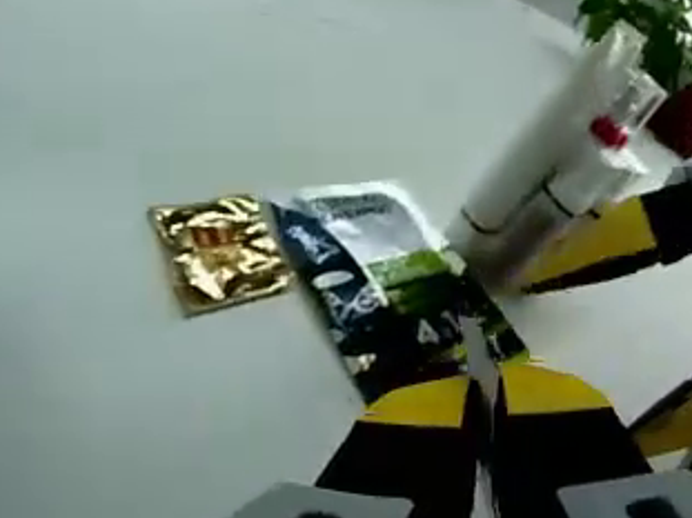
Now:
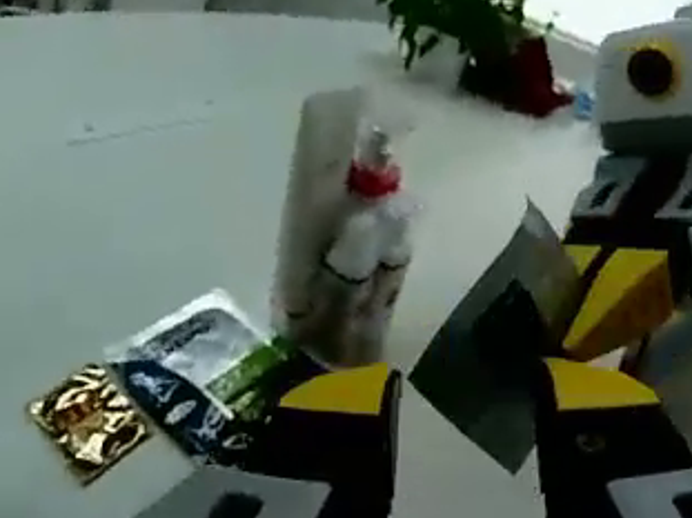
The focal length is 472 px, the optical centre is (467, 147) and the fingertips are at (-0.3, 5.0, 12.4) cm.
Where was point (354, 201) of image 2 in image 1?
[593, 143]
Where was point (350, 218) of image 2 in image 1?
[586, 156]
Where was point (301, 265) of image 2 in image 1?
[515, 184]
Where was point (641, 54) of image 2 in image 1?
out of view
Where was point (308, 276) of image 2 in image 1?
[519, 197]
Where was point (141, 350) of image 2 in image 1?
[306, 204]
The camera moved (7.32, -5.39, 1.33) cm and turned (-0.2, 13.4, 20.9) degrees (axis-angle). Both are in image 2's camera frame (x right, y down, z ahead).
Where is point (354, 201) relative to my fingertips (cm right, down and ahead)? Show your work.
In image 1: (593, 143)
Lens distortion: small
With the camera's turn undone = (593, 143) rotated by (0.2, -13.4, -20.9) degrees = (472, 118)
Shift in x = 472 - 354 = 118 px
Pixels from centre = 472 - 467 = 5 px
Depth = (focal length * move right - pixels from centre * move ahead) / shift = (472 * 7.32 - 5 * 1.33) / 118 = (3455.04 - 6.65) / 118 = 3448.39 / 118 = 29.2 cm
Right of the camera ~ -7.2 cm
Down from the camera ~ 3.4 cm
From the fingertips = (right, down, depth) - fingertips = (-7.2, 3.4, 29.2) - (-0.3, 5.0, 12.4) = (-6.9, -1.6, 16.8) cm
Between the fingers? no
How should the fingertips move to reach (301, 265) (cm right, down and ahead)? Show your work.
In image 1: (515, 184)
Lens distortion: too large to triangulate
Estimated depth ~ 27.2 cm
Right of the camera ~ -10.3 cm
Down from the camera ~ 7.3 cm
From the fingertips = (right, down, depth) - fingertips = (-10.3, 7.3, 27.2) - (-0.3, 5.0, 12.4) = (-10.0, 2.3, 14.8) cm
Between the fingers? no
